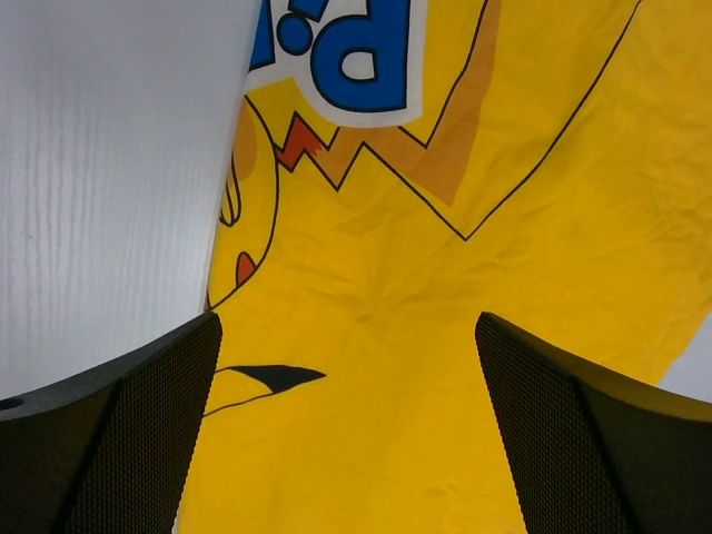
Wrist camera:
The z-distance from the camera to pixel <253, 140> is 8.5 in.
The z-distance from the camera to pixel <443, 394> is 12.7 in.
The z-distance from the camera to pixel <214, 515> is 12.4 in.
The z-distance from the camera to pixel <631, 393> is 3.1 in.
The z-distance from the camera to pixel <120, 89> is 7.7 in.
The z-distance from the camera to pixel <169, 492> is 4.2 in.
